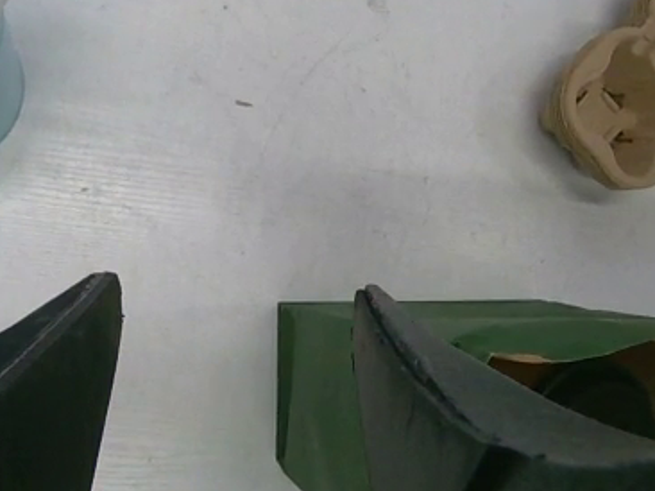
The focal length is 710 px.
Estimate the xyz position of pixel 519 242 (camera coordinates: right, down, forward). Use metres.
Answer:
(0.146, -0.003, 0.557)

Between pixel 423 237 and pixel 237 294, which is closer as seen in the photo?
pixel 237 294

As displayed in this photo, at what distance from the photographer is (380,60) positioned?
1.710ft

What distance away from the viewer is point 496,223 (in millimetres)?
550

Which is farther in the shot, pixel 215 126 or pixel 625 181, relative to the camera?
pixel 625 181

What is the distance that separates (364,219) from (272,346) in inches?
4.41

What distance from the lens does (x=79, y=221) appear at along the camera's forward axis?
17.53 inches

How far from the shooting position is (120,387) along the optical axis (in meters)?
0.452

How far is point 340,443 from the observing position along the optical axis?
339 millimetres

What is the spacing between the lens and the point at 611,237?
0.585 meters

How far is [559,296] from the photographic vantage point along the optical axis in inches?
22.33

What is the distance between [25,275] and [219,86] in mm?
180

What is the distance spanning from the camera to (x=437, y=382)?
0.304ft

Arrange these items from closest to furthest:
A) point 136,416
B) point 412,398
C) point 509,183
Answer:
point 412,398
point 136,416
point 509,183

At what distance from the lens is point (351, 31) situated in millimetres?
514

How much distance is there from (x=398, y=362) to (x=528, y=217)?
48.2 centimetres

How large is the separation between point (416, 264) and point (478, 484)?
46.2 cm

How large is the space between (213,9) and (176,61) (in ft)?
0.153

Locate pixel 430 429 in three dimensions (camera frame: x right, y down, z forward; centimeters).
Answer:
(1.2, 2.1, 8.4)

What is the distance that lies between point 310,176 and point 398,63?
0.111m

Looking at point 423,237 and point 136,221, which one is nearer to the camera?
point 136,221

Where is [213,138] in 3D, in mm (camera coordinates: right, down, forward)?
(-79, -73, 477)

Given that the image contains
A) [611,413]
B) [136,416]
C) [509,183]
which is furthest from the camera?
[509,183]
